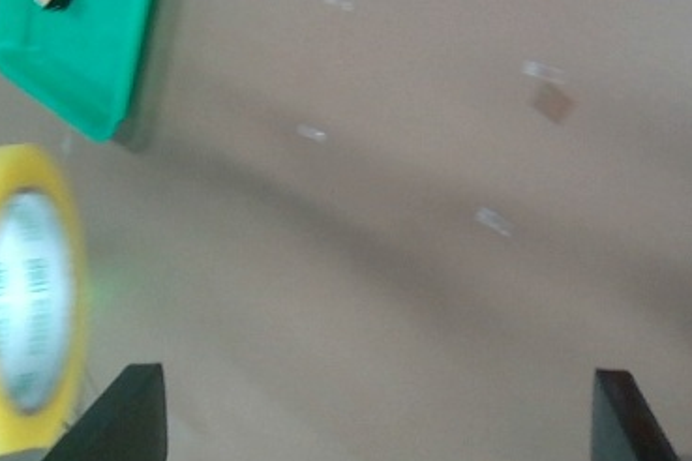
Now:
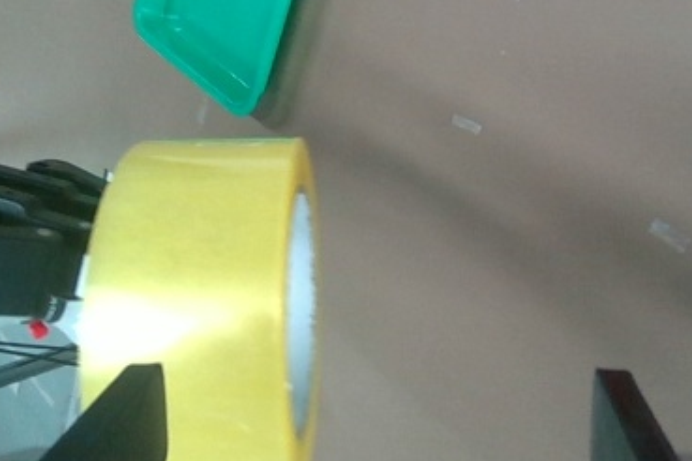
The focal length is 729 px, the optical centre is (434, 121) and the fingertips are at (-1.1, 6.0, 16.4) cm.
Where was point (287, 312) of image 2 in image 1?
out of view
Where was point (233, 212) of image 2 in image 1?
out of view
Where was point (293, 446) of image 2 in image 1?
[5, 416]
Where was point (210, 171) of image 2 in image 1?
out of view
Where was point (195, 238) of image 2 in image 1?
out of view
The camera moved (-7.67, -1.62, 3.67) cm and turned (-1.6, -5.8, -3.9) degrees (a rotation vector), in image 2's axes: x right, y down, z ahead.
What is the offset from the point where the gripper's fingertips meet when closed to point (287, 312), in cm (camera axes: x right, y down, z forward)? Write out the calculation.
Same point in image 1: out of view, so can't triangulate
Depth by eye ≈ 21.8 cm
Right of the camera = (x − centre x) × depth ÷ focal length = (287 − 434) × 21.8 ÷ 729 = -4.4 cm
Down from the camera = (y − centre y) × depth ÷ focal length = (312 − 121) × 21.8 ÷ 729 = 5.7 cm
Offset = (right, down, depth) − fingertips = (-4.4, 5.7, 21.8) − (-1.1, 6.0, 16.4) = (-3.3, -0.3, 5.4) cm
Between the fingers? no
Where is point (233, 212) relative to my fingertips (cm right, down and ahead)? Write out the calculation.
Same point in image 1: out of view, so can't triangulate
Depth by eye ≈ 22.3 cm
Right of the camera = (x − centre x) × depth ÷ focal length = (233 − 434) × 22.3 ÷ 729 = -6.1 cm
Down from the camera = (y − centre y) × depth ÷ focal length = (212 − 121) × 22.3 ÷ 729 = 2.8 cm
Offset = (right, down, depth) − fingertips = (-6.1, 2.8, 22.3) − (-1.1, 6.0, 16.4) = (-5.0, -3.2, 5.9) cm
Between the fingers? no
